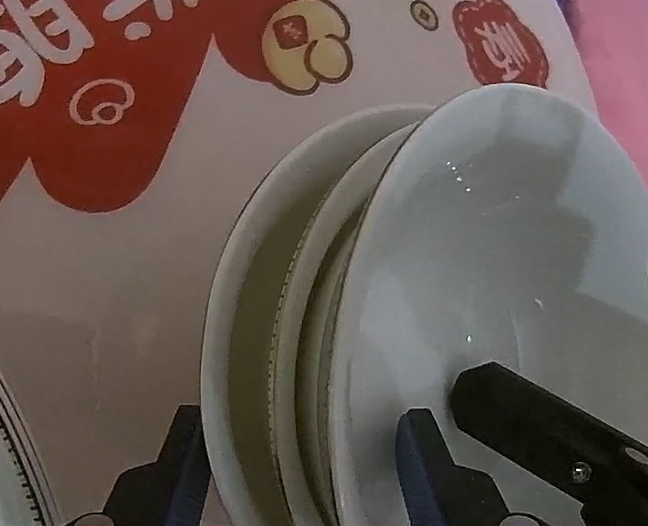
Give the depth of point (627, 273) relative to the camera. I need it in mm.
Answer:
Approximately 165 mm.
I'd like to know the distance between point (627, 273) and point (137, 361). I need it in mm.
Answer:
Approximately 162 mm.
Tell me how far into the scene point (519, 51) sits, measured from the camera. I need it in mm.
Answer:
Approximately 332 mm.
please estimate depth for point (616, 58)
I need it in mm.
Answer:
Approximately 743 mm.
